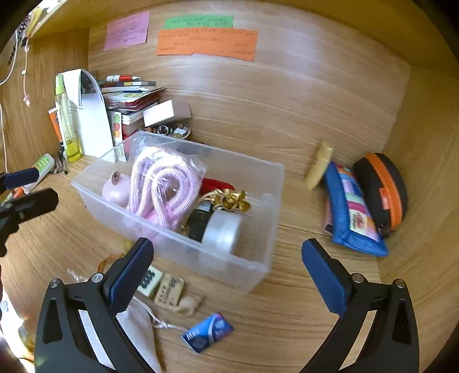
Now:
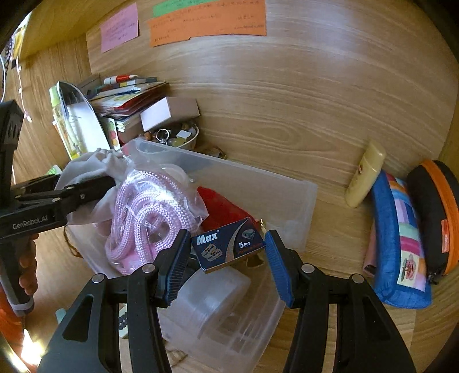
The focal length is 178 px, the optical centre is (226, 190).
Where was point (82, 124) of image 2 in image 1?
[80, 115]
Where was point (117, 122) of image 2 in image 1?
[122, 116]
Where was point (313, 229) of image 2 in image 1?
[282, 203]
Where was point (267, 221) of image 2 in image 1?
[248, 196]
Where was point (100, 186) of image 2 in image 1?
moved
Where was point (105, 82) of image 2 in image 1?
[108, 79]
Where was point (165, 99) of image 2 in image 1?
[170, 101]
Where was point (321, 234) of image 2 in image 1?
[288, 207]
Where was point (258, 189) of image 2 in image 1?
[244, 171]
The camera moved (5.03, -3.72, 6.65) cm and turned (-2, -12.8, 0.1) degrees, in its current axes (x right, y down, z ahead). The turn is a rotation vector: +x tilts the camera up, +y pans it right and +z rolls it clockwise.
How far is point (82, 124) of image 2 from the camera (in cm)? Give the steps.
In image 1: (80, 115)
Lens distortion: too large to triangulate
Estimated depth ~ 26.0 cm
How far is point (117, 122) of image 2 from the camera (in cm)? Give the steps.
In image 1: (122, 116)
Lens distortion: too large to triangulate
Estimated depth ~ 23.5 cm
